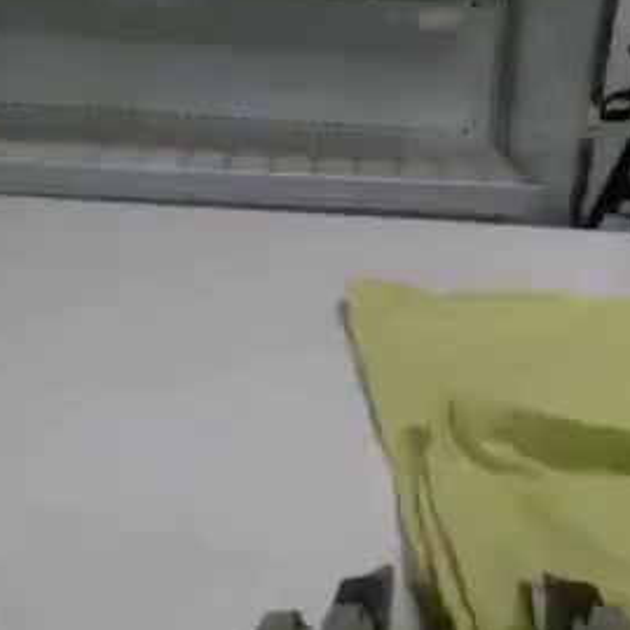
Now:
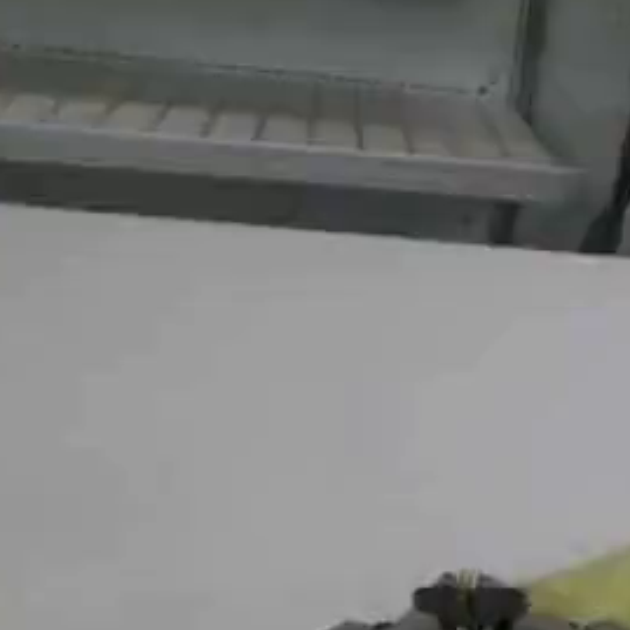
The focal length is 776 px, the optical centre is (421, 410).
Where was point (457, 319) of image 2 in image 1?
[429, 261]
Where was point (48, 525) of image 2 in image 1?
[150, 358]
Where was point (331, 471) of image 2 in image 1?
[336, 336]
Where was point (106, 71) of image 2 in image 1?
[138, 124]
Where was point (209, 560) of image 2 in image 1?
[257, 374]
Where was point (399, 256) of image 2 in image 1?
[386, 227]
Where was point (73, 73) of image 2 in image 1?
[111, 127]
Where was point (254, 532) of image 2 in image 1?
[285, 363]
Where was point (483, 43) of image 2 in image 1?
[464, 90]
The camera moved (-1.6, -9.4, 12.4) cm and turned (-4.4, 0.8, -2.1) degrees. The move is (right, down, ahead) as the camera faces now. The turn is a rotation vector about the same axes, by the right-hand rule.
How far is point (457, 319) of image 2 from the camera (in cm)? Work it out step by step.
In image 1: (429, 261)
Lens distortion: small
With the camera's turn undone = (429, 261) rotated by (4.4, -0.8, 2.1) degrees = (425, 198)
Parallax in y = 198 - 319 = -121 px
Pixels from centre = 198 - 410 = -212 px
Depth = (focal length * move down - pixels from centre * move ahead) / parallax = (776 * (-9.4) - (-212) * 12.4) / (-121) = (-7294.4 - (-2628.8)) / (-121) = -4665.6 / (-121) = 38.6 cm
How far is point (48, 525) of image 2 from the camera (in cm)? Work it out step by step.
In image 1: (150, 358)
Lens distortion: small
With the camera's turn undone = (150, 358) rotated by (4.4, -0.8, 2.1) degrees = (139, 287)
Parallax in y = 287 - 525 = -238 px
Pixels from centre = 287 - 410 = -123 px
Depth = (focal length * move down - pixels from centre * move ahead) / parallax = (776 * (-9.4) - (-123) * 12.4) / (-238) = (-7294.4 - (-1525.2)) / (-238) = -5769.2 / (-238) = 24.2 cm
